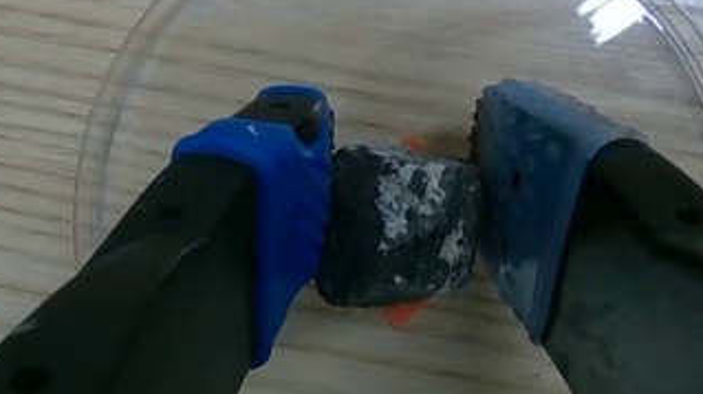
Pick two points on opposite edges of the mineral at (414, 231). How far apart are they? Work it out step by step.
Real size: about 2.2 cm
Opposite edges: (329, 224), (474, 236)
Size in pixels = sqrt((474 - 329)^2 + (236 - 224)^2) = 145 px
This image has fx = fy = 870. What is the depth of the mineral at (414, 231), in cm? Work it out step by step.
Depth = focal length * real size / size in pixels = 870 * 2.2 / 145 = 13.2 cm
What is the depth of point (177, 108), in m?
0.13
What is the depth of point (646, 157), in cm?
11.0
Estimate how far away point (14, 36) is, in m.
0.13
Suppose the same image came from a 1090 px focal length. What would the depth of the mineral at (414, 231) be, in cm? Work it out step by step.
Depth = focal length * real size / size in pixels = 1090 * 2.2 / 145 = 16.5 cm
